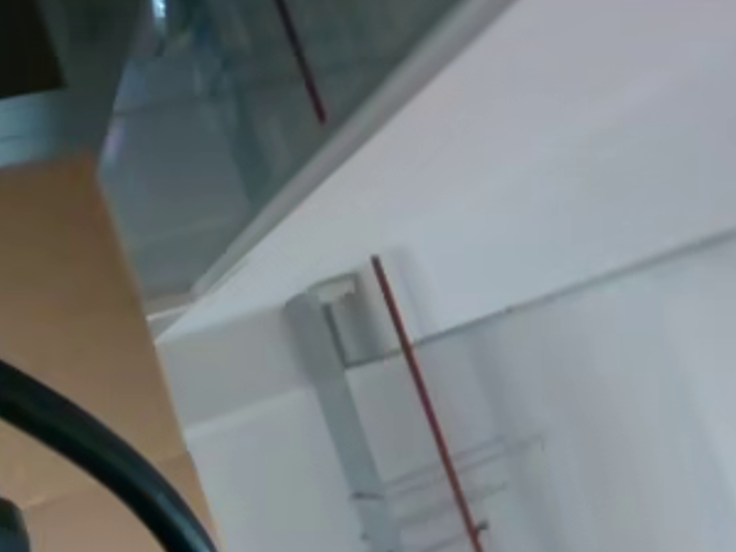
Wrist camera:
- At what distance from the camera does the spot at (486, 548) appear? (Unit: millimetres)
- About 3301 millimetres.
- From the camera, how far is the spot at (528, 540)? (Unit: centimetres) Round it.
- Close to 335 centimetres.
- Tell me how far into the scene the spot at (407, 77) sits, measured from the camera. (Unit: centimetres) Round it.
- Roughly 132 centimetres from the viewpoint.
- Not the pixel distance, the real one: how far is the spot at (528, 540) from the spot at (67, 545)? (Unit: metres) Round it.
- approx 2.77 metres
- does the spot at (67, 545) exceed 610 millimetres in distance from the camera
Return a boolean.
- True
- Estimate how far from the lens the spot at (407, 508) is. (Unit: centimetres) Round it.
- Looks like 350 centimetres.
